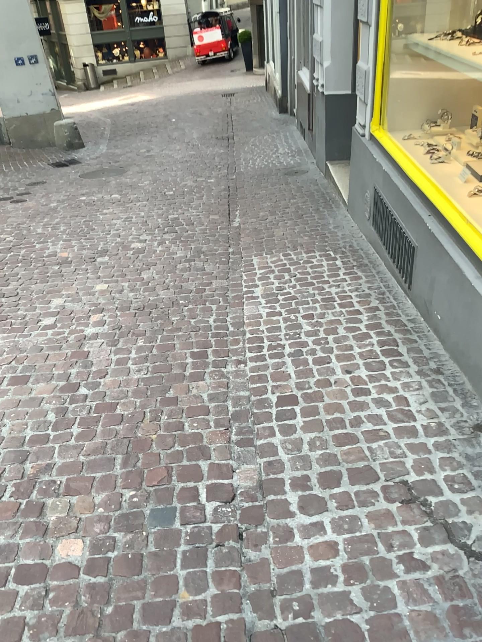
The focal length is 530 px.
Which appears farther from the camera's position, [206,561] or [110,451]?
[110,451]

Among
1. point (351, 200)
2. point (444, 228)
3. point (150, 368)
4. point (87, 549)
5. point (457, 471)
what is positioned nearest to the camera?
point (87, 549)

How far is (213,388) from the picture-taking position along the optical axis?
2676 millimetres

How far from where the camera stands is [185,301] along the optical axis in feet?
12.0

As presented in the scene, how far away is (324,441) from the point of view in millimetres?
2236

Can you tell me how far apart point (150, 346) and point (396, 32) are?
2.88m

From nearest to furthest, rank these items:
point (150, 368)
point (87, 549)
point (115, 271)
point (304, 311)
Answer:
1. point (87, 549)
2. point (150, 368)
3. point (304, 311)
4. point (115, 271)

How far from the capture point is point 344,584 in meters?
1.63

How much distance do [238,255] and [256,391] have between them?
6.33 ft

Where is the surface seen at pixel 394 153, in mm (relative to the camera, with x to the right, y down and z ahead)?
(1050, -1098, 3635)

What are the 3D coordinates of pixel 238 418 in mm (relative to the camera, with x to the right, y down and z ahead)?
(-6, 480, 2445)

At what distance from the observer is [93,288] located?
397cm

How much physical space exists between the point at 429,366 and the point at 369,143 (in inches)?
85.4

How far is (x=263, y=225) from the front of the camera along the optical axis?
16.2 ft

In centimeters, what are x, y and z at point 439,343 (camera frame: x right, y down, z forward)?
(105, 16, 281)

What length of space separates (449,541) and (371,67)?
135 inches

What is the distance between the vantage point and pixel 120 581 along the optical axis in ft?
5.57

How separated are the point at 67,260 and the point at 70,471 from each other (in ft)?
8.88

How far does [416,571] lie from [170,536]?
0.81 metres

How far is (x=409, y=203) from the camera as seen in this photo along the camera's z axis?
3.15m

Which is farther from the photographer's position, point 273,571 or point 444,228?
point 444,228

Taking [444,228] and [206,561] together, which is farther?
[444,228]

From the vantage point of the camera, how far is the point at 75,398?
266 cm
